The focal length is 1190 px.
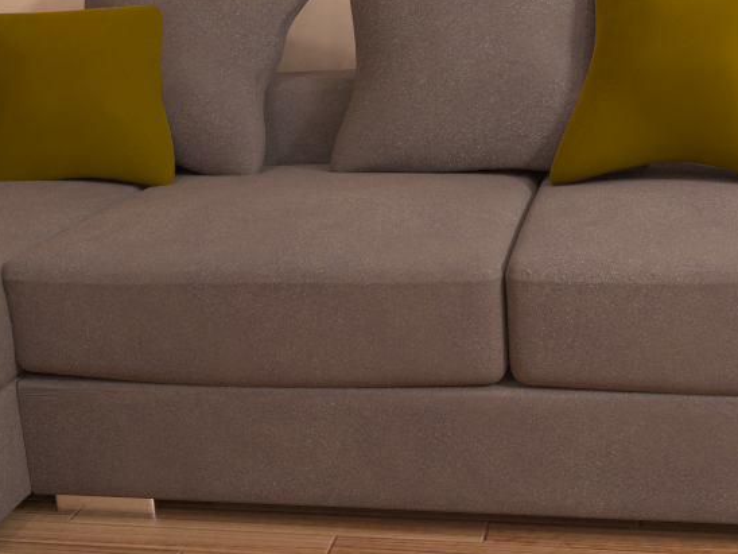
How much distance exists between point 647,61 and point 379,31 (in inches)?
28.0

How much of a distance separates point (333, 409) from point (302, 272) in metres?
0.27

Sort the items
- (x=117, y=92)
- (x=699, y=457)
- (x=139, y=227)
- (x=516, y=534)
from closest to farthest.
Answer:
(x=699, y=457) → (x=516, y=534) → (x=139, y=227) → (x=117, y=92)

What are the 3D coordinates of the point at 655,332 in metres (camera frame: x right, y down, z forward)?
(0.50, 0.10, 2.08)

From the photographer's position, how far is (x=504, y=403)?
220cm

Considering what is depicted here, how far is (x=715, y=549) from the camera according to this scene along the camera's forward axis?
7.19ft

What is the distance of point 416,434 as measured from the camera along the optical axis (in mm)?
2252

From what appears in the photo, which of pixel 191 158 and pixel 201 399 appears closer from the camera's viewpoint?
pixel 201 399

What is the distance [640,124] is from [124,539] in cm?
135

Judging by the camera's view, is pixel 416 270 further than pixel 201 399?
No

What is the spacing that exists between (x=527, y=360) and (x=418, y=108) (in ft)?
2.83

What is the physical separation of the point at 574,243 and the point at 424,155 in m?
0.73

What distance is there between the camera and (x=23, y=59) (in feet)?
9.95

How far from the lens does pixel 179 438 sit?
7.77ft

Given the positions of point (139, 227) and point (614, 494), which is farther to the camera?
point (139, 227)

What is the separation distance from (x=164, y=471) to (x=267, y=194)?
0.64 meters

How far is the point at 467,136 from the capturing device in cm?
278

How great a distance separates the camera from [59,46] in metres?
3.03

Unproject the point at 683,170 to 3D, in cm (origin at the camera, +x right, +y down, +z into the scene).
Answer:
(69, -23, 263)

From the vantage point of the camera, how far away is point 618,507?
2.21 m

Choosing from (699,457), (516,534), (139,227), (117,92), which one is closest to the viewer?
(699,457)

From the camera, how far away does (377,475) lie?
2295 mm

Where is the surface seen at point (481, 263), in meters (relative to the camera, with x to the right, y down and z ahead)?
(0.20, -0.02, 2.14)
